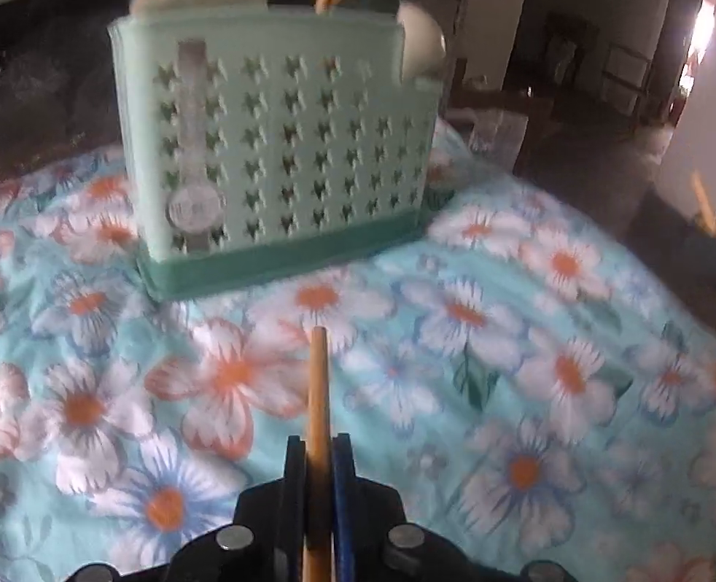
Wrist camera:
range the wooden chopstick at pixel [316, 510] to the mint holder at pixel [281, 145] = 6.4 inches
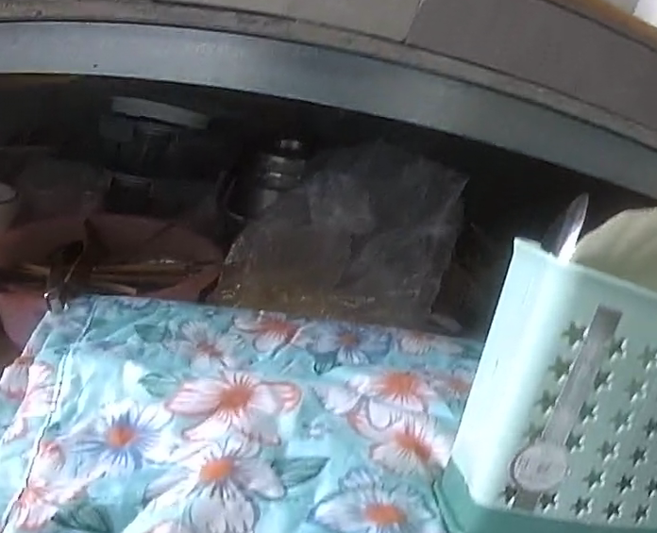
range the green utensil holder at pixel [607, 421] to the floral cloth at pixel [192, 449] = 7.9 inches
